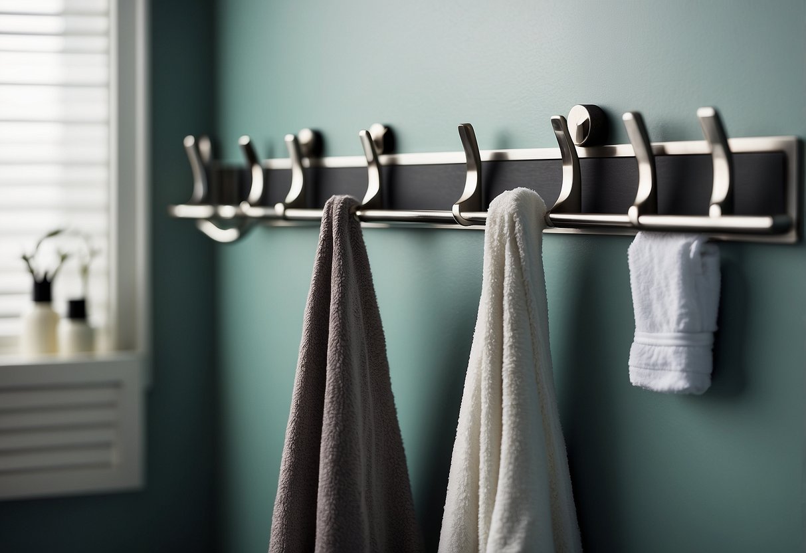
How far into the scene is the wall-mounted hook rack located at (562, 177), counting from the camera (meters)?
1.64
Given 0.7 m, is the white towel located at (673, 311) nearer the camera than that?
no
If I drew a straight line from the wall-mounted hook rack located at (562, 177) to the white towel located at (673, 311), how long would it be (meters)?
0.27
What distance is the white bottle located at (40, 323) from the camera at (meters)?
2.42
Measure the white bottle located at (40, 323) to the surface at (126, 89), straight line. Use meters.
0.48
